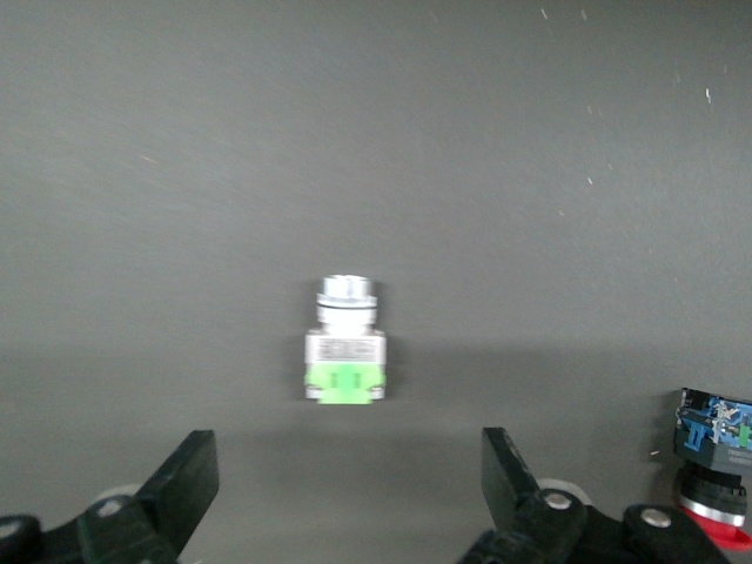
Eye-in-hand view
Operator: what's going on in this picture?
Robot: a robot's black gripper fingers are open over a grey surface, with a silver and green part in the middle and a black, blue and red part off to the right.
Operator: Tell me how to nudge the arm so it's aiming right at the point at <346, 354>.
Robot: You'd go 1 centimetre left and 2 centimetres up.
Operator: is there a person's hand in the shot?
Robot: no, there's no hand in view.
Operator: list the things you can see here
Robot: silver and green part, black gripper fingers, black, blue and red part, grey surface
